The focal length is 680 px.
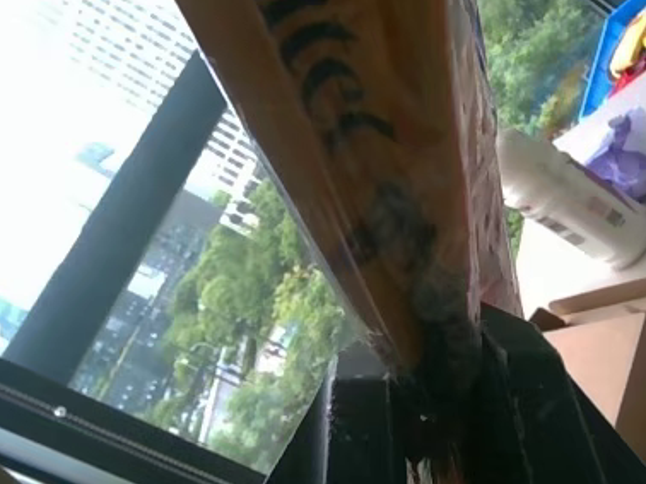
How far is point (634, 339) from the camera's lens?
436 mm

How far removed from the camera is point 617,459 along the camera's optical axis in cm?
6.1

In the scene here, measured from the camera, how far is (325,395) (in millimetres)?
72

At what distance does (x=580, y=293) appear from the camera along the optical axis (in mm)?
559

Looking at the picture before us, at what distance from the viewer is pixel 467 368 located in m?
0.07

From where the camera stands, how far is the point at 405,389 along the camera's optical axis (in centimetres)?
7.1

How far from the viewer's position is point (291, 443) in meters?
0.07

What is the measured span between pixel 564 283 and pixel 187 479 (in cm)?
56.7

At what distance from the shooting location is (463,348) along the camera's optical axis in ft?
0.23

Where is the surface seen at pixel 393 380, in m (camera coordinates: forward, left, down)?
(0.071, -0.008, 0.015)

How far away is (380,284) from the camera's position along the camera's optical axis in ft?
0.21

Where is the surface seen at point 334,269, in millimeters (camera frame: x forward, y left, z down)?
(63, -1, 3)

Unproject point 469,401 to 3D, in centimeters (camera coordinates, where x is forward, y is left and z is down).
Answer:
(7.2, -1.6, 1.7)
